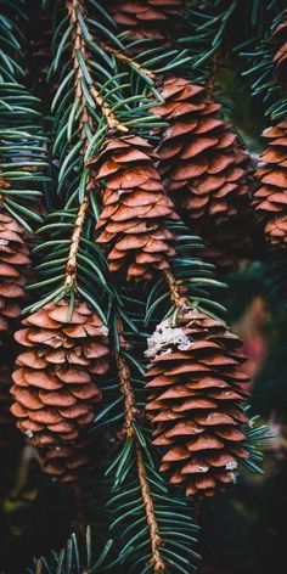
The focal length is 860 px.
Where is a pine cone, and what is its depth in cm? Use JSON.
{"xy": [197, 401], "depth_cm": 37.7}
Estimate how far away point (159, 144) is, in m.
0.42
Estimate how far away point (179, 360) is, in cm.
38.6
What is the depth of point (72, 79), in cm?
43.6
